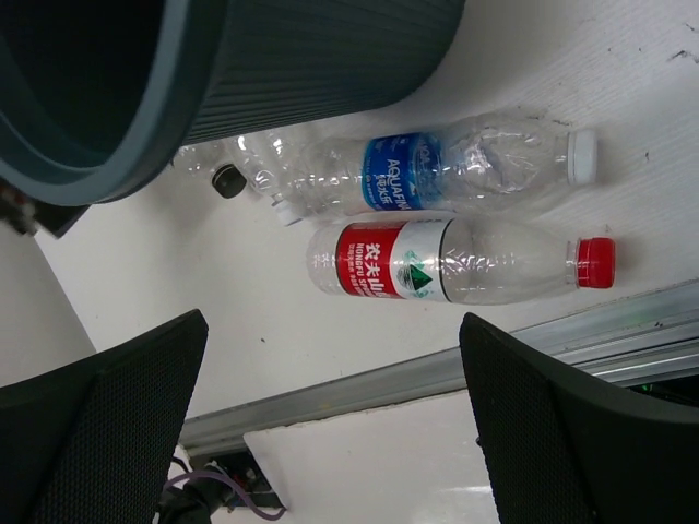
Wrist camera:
How much distance separates the camera from the red-labelled bottle at pixel [437, 262]?
=> 29.5 cm
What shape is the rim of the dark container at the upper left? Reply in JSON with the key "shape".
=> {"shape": "round"}
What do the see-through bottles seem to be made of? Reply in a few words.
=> Clear plastic
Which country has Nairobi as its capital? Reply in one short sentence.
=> Nairobi is the capital of Kenya.
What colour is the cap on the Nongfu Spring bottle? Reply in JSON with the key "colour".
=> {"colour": "red"}
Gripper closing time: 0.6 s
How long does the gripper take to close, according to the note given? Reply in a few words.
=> 0.6 s
Determine the distance from the metal rail at pixel [437, 371] to the red-labelled bottle at pixel [437, 262].
=> 14.7 cm
